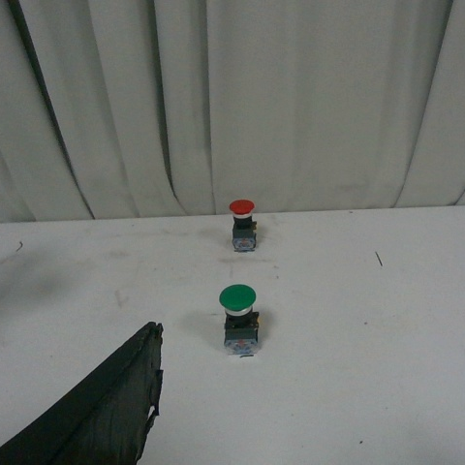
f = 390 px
**Question:** if the hand moves 5 inches straight ahead, does it still fall short of the green button
Write 1 for yes and 0 for no.
**Answer:** 1

**Question:** Left or right: which way must the jaws travel to line up with the green button? Use a full sentence.
**Answer:** In this image, the green button sits on the gripper's left.

